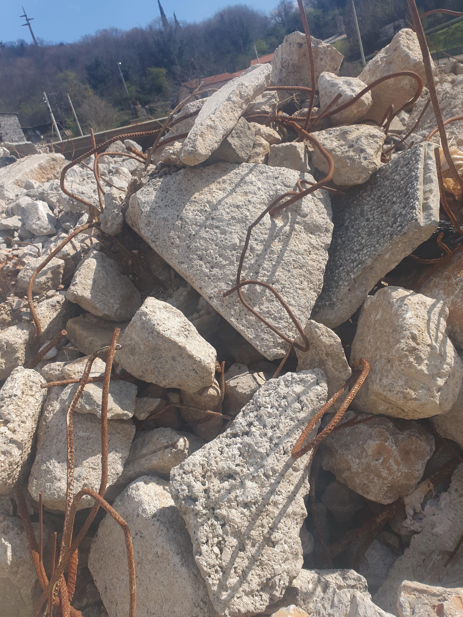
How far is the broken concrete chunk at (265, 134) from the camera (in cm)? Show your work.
Endpoints: (249, 123), (280, 142)
True size ≈ 14.2 cm
Apparent size = √((280 - 249)² + (142 - 123)²) = 36 px
Focal length ≈ 460 px
Depth = focal length × true size / apparent size = 460 × 14.2 / 36 = 181.4 cm
